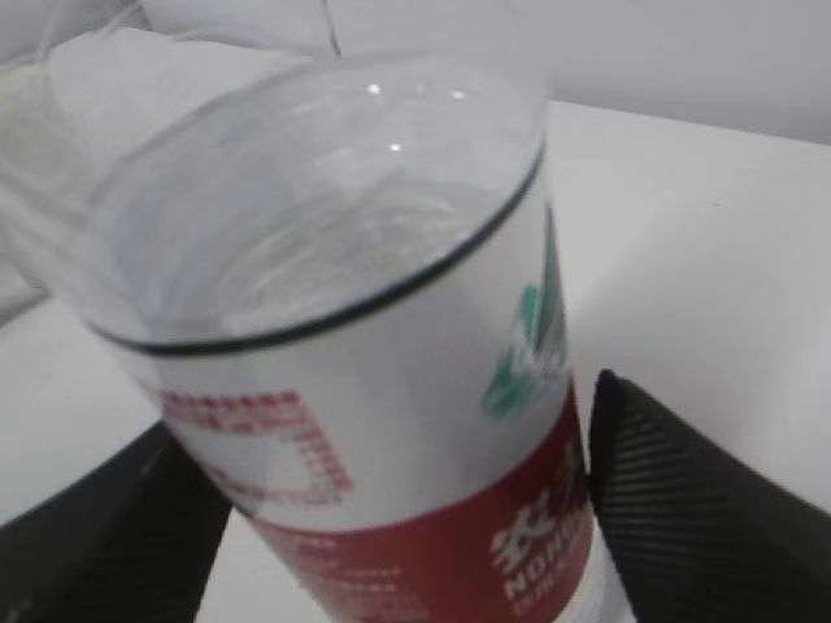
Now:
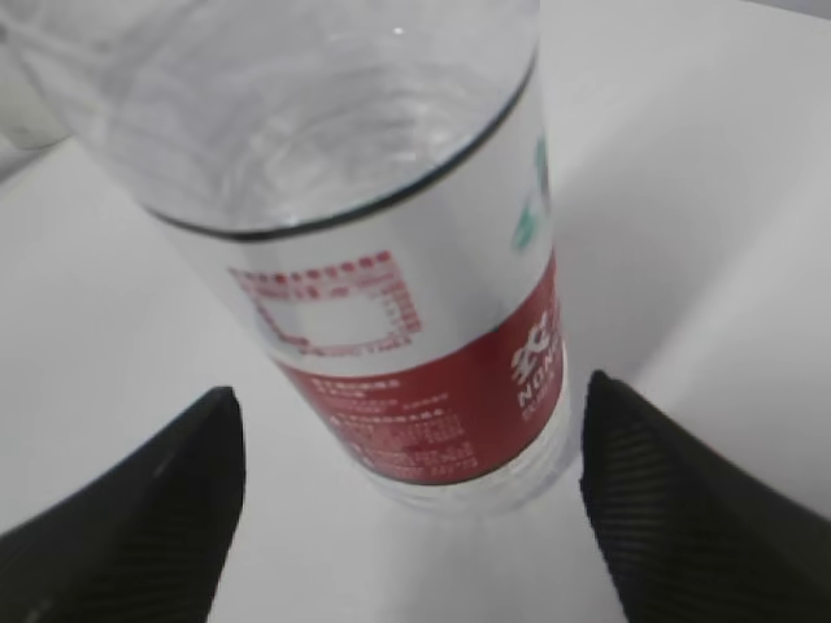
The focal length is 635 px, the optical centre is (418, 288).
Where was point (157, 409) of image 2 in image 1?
hidden
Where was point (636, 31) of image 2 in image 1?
[636, 164]
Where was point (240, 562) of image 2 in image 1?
out of view
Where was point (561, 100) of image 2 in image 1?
[567, 229]
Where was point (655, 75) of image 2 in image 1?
[660, 204]
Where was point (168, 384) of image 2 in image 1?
hidden
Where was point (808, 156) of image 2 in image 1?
out of view
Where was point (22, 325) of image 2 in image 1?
out of view
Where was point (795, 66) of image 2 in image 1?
[803, 191]
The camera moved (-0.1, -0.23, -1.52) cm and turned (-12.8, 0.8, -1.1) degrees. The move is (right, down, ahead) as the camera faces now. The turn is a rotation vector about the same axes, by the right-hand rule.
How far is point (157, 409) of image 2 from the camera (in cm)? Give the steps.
In image 1: hidden, so can't triangulate
Depth by eye ~ 21.7 cm
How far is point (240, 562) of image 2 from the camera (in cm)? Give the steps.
In image 1: out of view, so can't triangulate
Depth by eye ~ 18.1 cm
